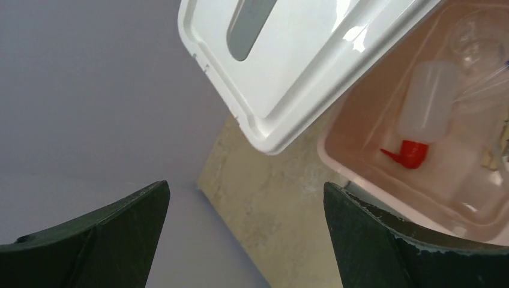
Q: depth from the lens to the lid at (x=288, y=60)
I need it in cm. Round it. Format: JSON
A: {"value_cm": 24}
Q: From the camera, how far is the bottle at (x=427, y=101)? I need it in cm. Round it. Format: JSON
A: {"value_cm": 35}
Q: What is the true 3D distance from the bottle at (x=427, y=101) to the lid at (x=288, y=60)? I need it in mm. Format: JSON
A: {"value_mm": 239}
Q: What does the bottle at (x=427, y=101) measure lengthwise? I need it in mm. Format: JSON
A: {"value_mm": 151}
